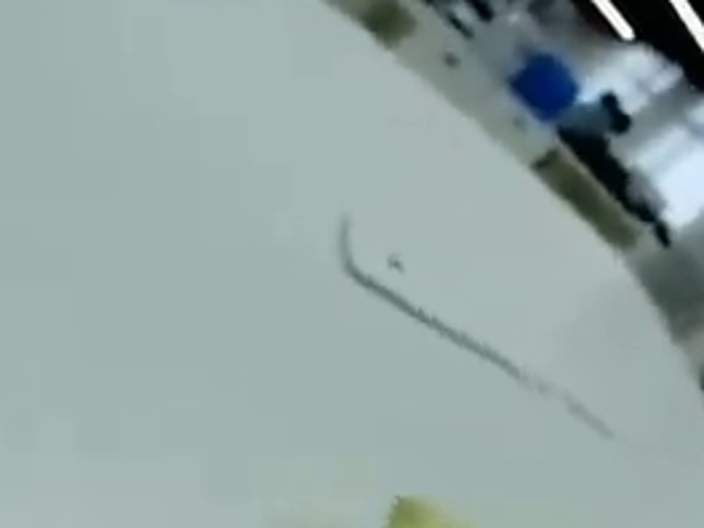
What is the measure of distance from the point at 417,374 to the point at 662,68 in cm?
630.8

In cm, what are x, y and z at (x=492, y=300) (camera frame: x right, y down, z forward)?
(9.3, 2.3, 37.0)

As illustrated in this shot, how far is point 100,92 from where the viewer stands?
0.234 m

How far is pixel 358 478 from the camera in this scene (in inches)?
6.99

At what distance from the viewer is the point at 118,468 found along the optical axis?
0.126 meters

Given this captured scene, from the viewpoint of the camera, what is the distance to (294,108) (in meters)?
0.378

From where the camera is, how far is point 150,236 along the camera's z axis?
19.5cm

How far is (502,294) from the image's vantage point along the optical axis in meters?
0.390

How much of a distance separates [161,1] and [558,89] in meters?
2.279

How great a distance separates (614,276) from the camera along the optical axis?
0.822m

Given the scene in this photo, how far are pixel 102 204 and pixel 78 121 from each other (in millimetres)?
49

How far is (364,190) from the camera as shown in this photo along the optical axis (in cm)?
35.5

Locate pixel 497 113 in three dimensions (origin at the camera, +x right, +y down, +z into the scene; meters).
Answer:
(0.563, -0.621, 2.184)

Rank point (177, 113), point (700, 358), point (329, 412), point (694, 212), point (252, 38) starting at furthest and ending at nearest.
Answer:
point (694, 212), point (700, 358), point (252, 38), point (177, 113), point (329, 412)

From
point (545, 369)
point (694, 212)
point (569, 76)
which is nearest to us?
point (545, 369)

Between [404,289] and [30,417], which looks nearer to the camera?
[30,417]

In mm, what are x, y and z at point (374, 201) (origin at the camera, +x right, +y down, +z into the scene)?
(13, -39, 352)

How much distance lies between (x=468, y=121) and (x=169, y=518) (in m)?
0.806

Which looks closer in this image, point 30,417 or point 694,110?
point 30,417

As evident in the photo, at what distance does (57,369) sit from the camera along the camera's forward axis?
133 millimetres

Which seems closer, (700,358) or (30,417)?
(30,417)

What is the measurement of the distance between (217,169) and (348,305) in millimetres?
87

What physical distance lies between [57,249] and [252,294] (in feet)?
0.250
